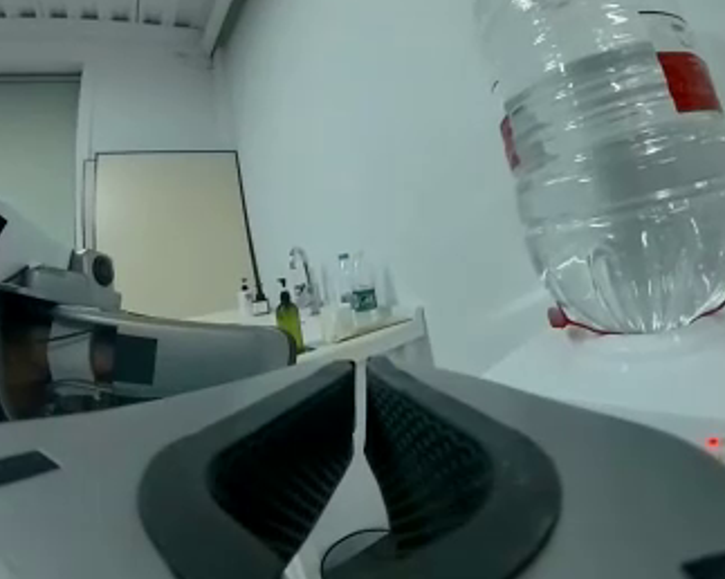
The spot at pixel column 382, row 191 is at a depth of 92.2 centimeters.
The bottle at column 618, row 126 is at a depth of 22.0 centimeters.
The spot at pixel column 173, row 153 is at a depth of 177.4 centimeters.
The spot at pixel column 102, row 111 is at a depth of 164.7 centimeters.
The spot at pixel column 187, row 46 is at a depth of 192.6 centimeters.
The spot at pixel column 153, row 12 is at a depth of 166.9 centimeters.
